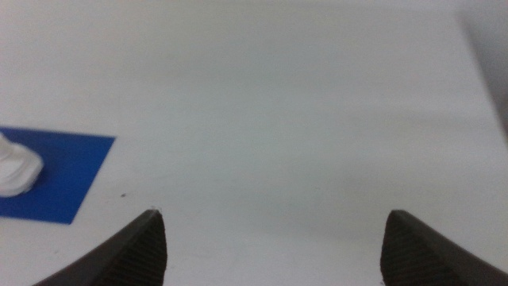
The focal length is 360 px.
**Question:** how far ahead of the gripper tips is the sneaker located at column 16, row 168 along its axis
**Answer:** About 190 millimeters

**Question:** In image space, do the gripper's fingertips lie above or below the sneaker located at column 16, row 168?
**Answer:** Below

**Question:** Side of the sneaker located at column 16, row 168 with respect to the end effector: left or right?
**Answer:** Left

